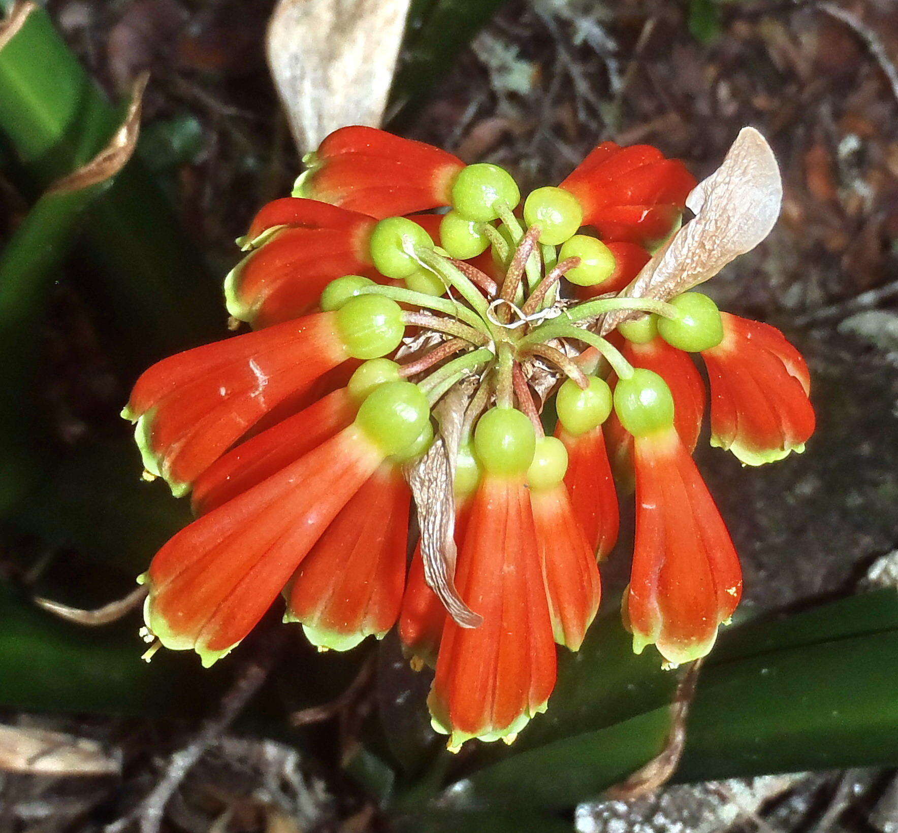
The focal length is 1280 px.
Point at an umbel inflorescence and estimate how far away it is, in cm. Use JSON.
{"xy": [470, 412], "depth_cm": 12.7}
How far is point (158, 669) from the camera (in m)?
0.170
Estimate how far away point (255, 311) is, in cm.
14.2
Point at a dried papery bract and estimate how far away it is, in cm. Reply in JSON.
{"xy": [714, 224], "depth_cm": 12.1}
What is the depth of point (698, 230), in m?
0.121
